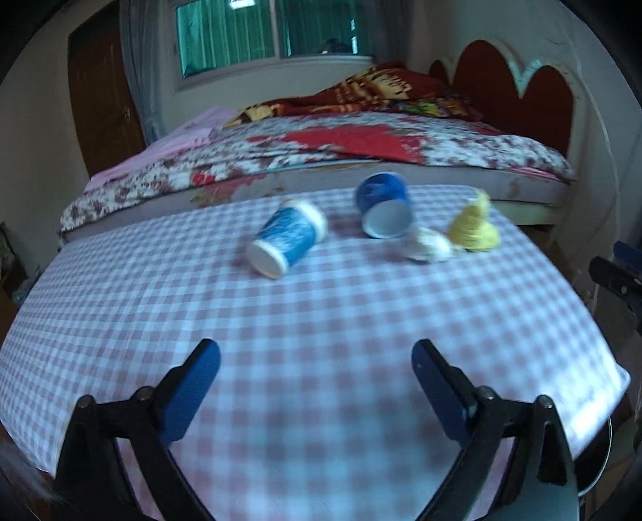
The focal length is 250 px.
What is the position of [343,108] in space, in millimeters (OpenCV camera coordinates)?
(157, -869, 1081)

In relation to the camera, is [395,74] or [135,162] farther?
[395,74]

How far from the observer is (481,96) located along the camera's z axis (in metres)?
0.878

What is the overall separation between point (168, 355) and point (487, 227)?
0.415 metres

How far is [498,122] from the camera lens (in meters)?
0.837

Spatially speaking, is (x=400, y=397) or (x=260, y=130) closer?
(x=400, y=397)

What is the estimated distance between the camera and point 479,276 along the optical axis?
0.832 ft

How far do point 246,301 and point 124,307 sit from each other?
0.189m

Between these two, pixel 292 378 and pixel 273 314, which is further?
pixel 273 314

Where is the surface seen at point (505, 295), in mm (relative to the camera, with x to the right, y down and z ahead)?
(227, 26, 224)

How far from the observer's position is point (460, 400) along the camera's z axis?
0.211 feet

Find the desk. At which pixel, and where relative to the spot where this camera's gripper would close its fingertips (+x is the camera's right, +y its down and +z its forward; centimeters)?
(120, 281), offset (-31.3, -2.2, 17.9)

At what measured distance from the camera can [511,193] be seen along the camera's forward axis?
55.0 centimetres

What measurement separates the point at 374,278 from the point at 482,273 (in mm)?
145

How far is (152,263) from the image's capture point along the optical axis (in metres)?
0.336

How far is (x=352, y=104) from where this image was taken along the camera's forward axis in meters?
1.107

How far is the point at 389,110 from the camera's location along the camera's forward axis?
107.6 centimetres

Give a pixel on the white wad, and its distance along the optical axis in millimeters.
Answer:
(427,245), 248 millimeters

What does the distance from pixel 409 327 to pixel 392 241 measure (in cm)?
14.1
